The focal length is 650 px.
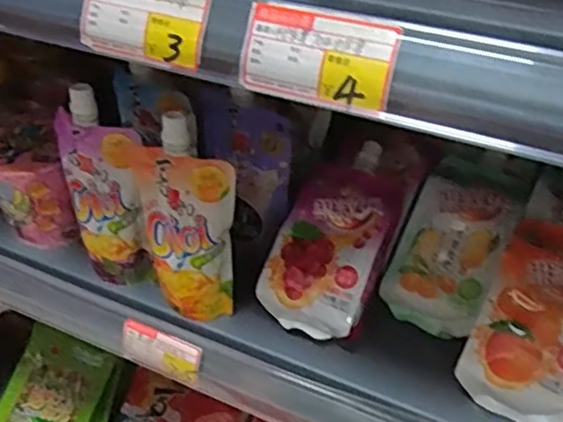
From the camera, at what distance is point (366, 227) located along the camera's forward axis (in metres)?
0.50

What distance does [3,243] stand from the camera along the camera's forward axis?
0.60 m

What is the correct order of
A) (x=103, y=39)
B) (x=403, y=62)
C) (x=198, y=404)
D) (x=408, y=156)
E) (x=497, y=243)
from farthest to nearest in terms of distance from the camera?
1. (x=198, y=404)
2. (x=408, y=156)
3. (x=497, y=243)
4. (x=103, y=39)
5. (x=403, y=62)

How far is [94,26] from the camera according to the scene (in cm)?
34.0

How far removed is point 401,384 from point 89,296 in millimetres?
284

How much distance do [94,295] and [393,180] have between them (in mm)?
281

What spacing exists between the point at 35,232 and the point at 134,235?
12.0 cm

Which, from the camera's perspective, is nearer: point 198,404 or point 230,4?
point 230,4

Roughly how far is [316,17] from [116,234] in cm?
29.5

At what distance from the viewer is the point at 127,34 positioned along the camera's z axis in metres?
0.33

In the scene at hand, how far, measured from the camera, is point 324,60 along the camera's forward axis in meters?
0.29

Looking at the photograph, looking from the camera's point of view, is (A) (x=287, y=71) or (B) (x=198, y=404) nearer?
(A) (x=287, y=71)

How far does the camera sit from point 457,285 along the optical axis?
1.611 ft

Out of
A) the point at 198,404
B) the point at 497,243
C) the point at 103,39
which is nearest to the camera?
the point at 103,39

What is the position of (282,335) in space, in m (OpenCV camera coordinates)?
(0.001, 0.098, 0.510)

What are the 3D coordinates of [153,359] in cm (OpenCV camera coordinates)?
(-10.4, 12.1, 53.0)

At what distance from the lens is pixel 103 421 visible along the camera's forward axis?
0.85 metres

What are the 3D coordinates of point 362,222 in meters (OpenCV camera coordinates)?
(0.063, 0.009, 0.501)

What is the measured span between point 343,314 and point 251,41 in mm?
238

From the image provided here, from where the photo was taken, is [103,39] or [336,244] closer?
[103,39]

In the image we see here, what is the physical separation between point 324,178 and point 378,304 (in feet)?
0.36

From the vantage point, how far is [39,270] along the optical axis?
60.1 cm

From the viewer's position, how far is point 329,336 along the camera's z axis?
49.4cm
